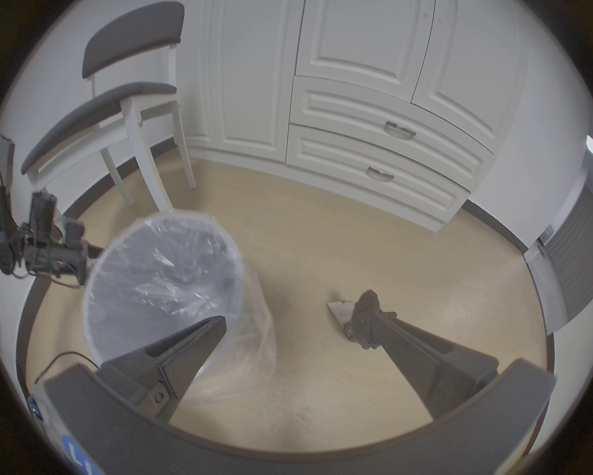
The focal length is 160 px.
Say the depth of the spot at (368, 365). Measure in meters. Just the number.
0.293
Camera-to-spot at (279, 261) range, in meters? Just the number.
0.455
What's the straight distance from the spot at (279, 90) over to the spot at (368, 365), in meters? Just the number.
0.886
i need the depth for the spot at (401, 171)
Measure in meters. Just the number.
0.519
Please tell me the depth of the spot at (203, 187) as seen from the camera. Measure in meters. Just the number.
0.648
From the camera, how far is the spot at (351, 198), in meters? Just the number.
0.705
